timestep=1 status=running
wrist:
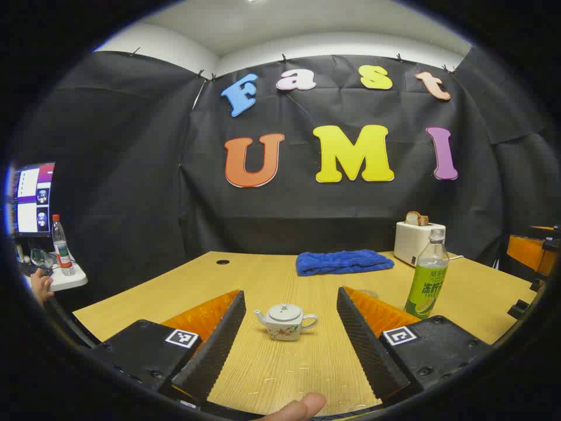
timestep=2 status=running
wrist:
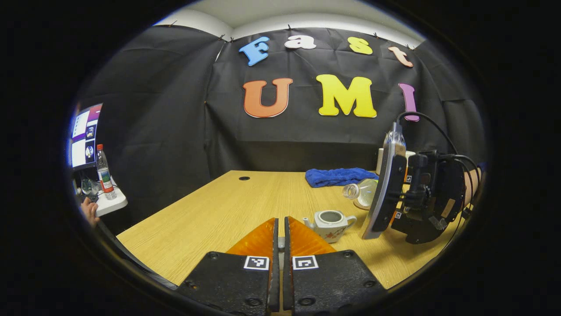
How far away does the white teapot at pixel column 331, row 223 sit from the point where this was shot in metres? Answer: 0.194 m
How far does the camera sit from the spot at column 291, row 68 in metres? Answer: 0.695 m
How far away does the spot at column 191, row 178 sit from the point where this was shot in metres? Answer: 0.697 m
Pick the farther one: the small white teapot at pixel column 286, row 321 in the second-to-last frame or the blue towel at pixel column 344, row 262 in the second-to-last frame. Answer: the blue towel
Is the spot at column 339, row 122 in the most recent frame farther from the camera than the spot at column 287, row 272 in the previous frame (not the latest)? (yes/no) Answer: yes
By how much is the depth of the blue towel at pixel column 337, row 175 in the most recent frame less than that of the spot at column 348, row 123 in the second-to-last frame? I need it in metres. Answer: 0.153 m
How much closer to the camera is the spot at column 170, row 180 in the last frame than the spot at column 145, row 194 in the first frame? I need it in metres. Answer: 0.117 m
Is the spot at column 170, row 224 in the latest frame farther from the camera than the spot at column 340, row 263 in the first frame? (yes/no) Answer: no
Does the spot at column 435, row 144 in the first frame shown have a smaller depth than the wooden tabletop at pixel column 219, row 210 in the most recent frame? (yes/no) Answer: no
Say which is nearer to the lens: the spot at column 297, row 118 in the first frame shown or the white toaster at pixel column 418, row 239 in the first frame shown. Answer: the white toaster at pixel column 418, row 239 in the first frame shown
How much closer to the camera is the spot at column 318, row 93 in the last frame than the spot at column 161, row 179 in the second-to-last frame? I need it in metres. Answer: 0.105 m
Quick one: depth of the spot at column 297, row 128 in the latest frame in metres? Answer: 0.710 m
